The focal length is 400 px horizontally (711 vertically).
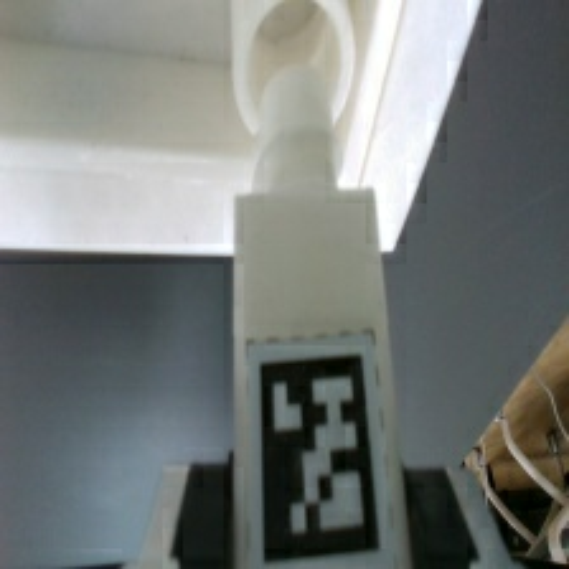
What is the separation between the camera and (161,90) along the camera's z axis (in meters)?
0.123

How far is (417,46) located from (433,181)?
2.98 inches

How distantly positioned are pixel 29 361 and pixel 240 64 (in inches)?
6.66

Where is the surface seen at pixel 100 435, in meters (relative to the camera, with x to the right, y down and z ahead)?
(-0.120, 0.056, 0.256)

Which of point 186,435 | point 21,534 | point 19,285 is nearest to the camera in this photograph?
point 19,285

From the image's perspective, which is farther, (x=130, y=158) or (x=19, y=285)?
(x=19, y=285)

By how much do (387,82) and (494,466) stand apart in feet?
7.753

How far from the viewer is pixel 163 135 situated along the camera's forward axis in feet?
0.381

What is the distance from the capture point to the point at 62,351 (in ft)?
0.688

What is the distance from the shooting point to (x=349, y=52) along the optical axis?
108mm

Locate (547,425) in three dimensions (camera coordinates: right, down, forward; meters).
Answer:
(1.316, 0.416, 2.045)

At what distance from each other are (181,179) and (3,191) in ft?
0.168

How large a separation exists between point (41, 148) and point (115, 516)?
0.255 meters

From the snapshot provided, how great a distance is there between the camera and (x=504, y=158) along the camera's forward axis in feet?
0.580

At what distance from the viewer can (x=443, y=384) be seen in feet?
0.895

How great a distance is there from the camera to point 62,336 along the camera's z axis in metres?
0.203

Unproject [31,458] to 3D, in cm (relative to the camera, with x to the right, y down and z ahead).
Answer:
(-16.6, 6.5, 26.0)

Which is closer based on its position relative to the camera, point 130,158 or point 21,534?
point 130,158

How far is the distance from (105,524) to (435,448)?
0.884ft

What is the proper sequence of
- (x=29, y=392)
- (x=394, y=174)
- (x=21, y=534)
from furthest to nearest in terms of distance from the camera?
(x=21, y=534), (x=29, y=392), (x=394, y=174)

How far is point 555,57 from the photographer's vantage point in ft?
0.505

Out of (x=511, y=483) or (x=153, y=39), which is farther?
(x=511, y=483)

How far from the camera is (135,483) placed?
11.65 inches
